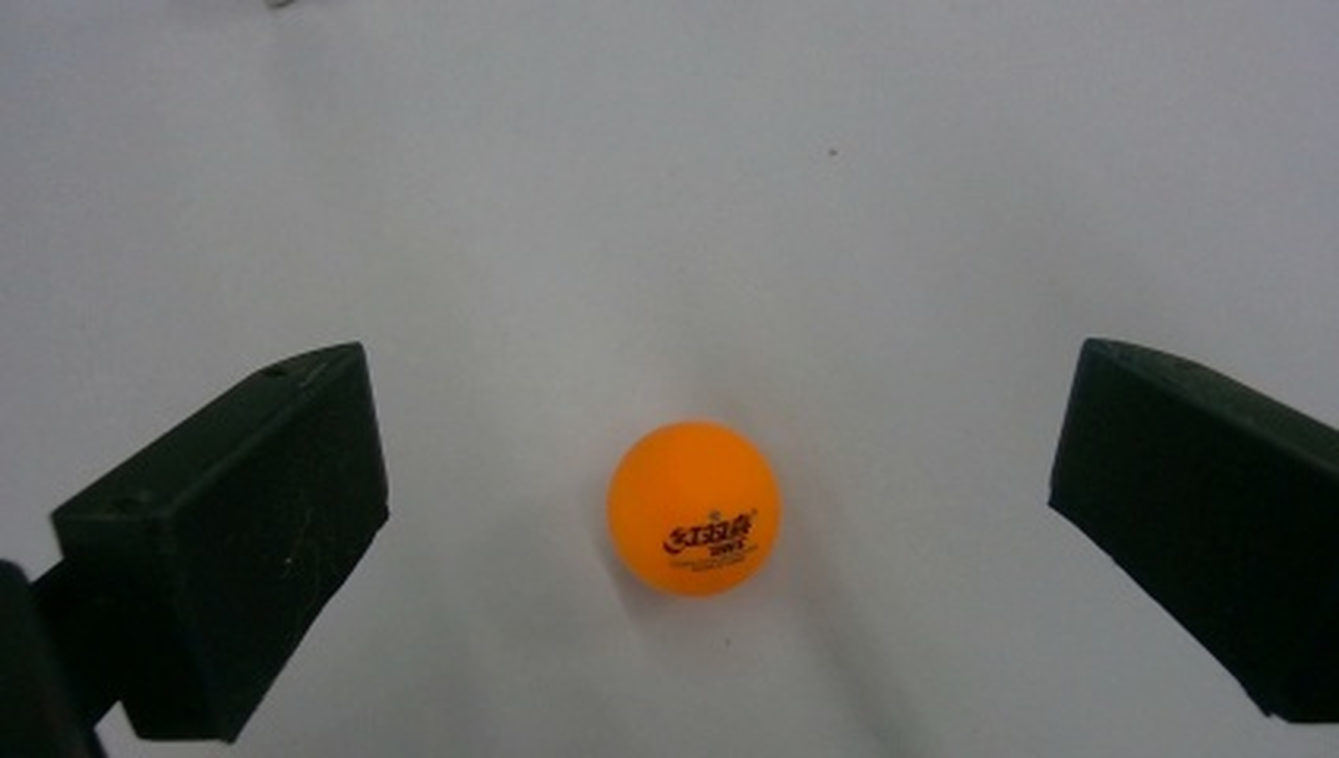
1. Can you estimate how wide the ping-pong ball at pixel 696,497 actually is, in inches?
Around 1.5 in across.
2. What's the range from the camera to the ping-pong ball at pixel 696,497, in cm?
Estimated at 14.3 cm.
